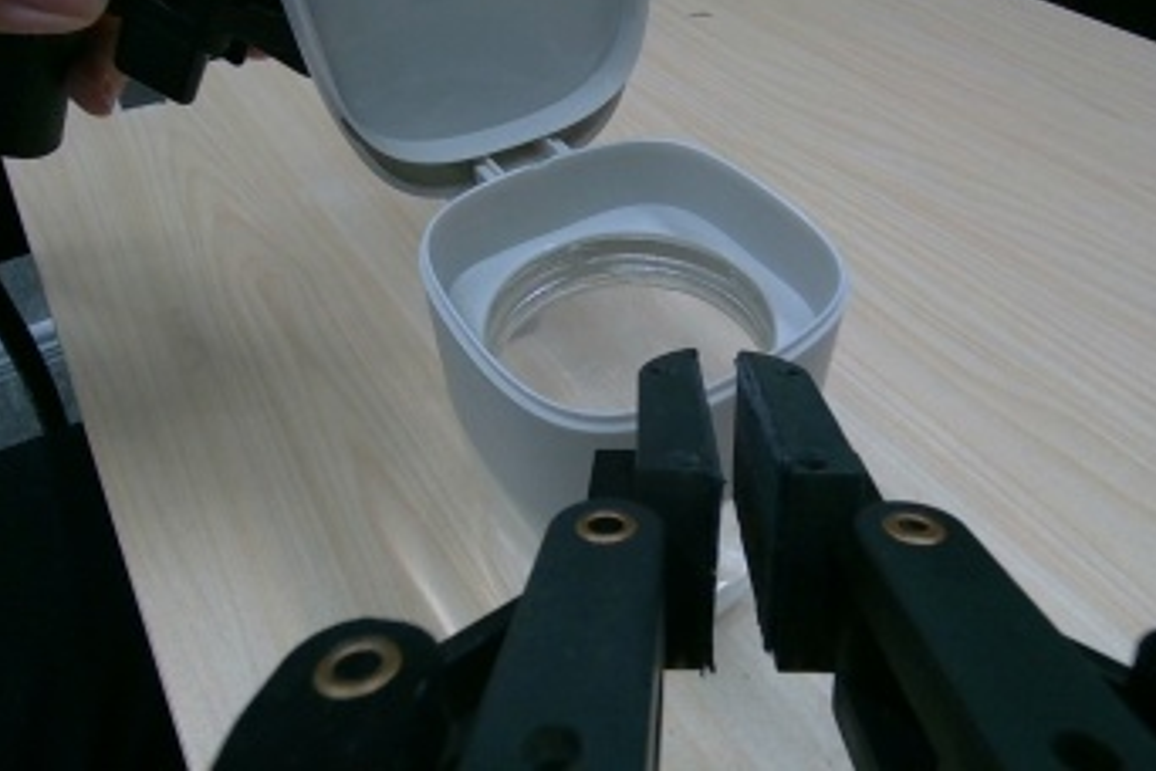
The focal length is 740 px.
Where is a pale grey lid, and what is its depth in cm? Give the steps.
Pixel: (468, 52)
Endpoints: (312, 76), (627, 76)
Size in the image = 627 − 312 = 315 px
Physical size ≈ 7.0 cm
Distance = focal length × physical size ÷ size in the image = 740 × 7.0 ÷ 315 = 16.4 cm
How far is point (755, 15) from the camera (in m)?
0.476
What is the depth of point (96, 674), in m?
0.267
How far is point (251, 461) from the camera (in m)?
0.231
